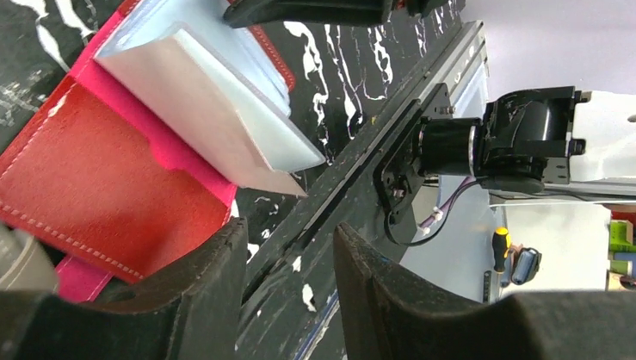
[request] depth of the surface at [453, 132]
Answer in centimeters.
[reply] 38.9
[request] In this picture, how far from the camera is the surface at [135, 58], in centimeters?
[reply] 13.3
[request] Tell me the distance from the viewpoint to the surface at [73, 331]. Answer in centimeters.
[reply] 3.8
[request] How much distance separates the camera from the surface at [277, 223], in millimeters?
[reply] 255
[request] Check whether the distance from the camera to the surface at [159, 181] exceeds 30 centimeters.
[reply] no
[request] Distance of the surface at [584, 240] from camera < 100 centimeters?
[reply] no
